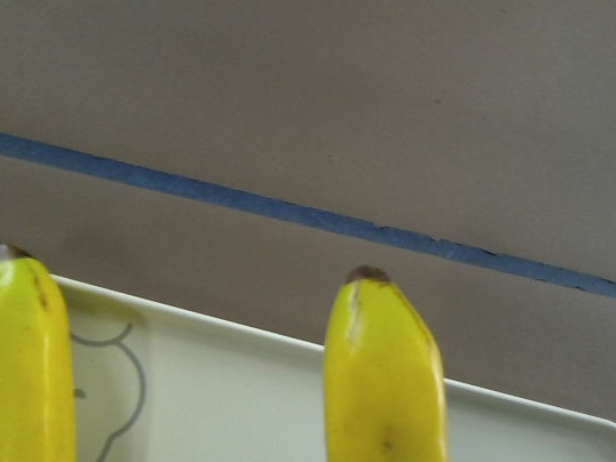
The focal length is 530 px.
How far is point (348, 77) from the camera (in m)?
0.28
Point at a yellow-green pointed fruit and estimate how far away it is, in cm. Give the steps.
Position in the image: (384, 375)
Edge pixels: (324, 389), (441, 385)
Size in pixels = sqrt((441 - 324)**2 + (389 - 385)**2) = 117 px
Real size ~ 3.0 cm
Depth = focal length * real size / size in pixels = 530 * 3.0 / 117 = 13.6 cm
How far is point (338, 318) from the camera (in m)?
0.15
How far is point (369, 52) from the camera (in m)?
0.29
